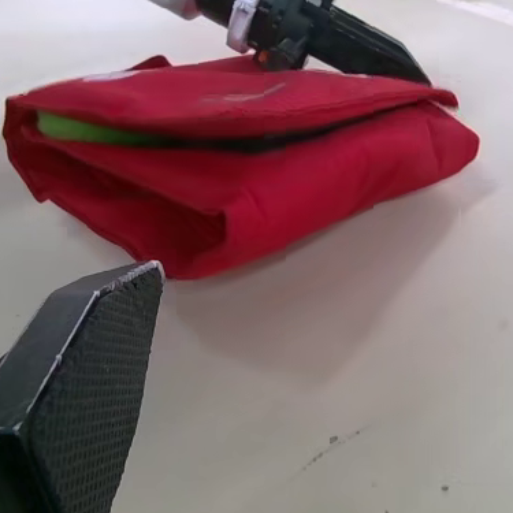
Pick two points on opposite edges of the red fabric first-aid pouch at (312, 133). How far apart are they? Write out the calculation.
Actual size ~ 20.4 cm
Edges: (49, 200), (454, 97)
Size in pixels = sqrt((454 - 49)**2 + (200 - 97)**2) = 418 px
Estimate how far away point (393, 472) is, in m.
0.171
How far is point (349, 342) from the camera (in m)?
0.211
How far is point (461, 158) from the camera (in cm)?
26.8
